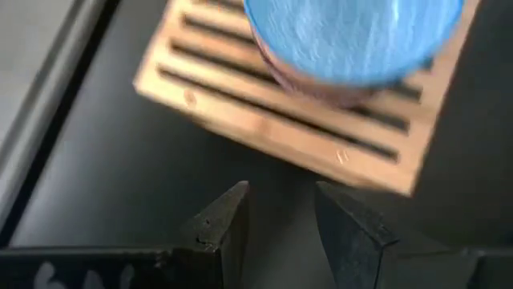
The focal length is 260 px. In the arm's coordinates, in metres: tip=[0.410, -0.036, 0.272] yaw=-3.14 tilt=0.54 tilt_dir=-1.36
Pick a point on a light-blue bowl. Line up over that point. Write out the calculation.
Light-blue bowl: at (355, 43)
Spot straight below the gripper: (289, 192)
Gap right in the picture ~ 0.040 m
Gap up in the picture ~ 0.080 m
Picture right, in the arm's axes = (cos(yaw), sin(yaw)) = (cos(-3.14), sin(-3.14)) = (-1.000, -0.002)
Picture up, in the arm's axes = (-sin(yaw), cos(yaw)) = (0.002, -1.000)
Move = gap right * picture right + gap up * picture up = 0.040 * (-1.000, -0.002) + 0.080 * (0.002, -1.000) = (-0.040, -0.080) m
New position = tip + move = (0.410, -0.036) + (-0.040, -0.080) = (0.370, -0.116) m
Distance to move = sqrt((-0.040)**2 + (-0.080)**2) = 0.089 m
Lined up before moving (within 0.02 m)? 0.089 >= 0.02, so no
